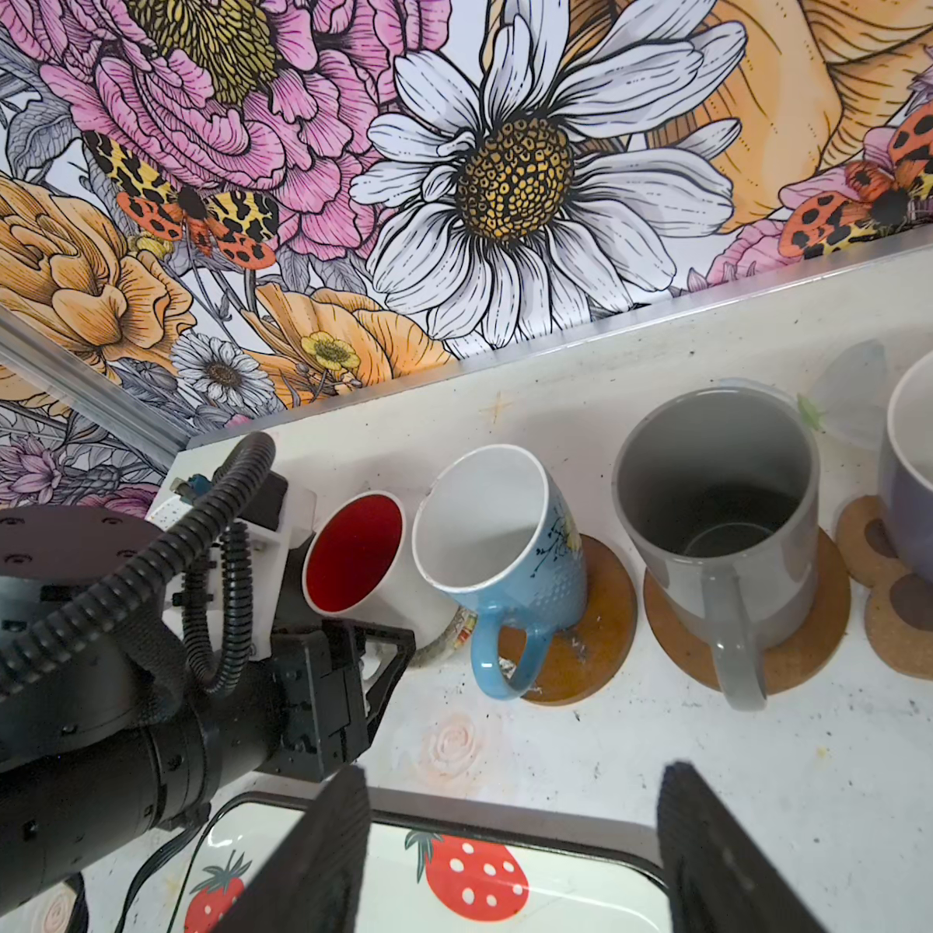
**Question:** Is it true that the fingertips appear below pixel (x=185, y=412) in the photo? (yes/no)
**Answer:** Yes.

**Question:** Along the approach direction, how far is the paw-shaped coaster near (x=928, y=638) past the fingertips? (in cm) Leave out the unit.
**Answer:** 13.3

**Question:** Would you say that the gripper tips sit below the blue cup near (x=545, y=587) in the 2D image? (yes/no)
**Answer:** Yes.

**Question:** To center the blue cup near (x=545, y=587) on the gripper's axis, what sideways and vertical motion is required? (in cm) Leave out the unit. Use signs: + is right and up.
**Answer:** +2.0, -7.6

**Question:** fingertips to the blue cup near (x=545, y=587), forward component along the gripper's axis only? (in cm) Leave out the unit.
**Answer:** 16.0

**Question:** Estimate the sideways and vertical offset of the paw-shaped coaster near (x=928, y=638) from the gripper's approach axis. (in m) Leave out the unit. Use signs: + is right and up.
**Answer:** +0.205, -0.085

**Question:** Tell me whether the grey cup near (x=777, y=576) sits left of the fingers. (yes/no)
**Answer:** No.

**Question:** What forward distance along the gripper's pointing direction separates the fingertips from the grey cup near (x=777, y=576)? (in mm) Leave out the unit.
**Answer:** 113

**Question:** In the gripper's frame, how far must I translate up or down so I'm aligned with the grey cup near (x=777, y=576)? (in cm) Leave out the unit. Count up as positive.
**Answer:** -3.6

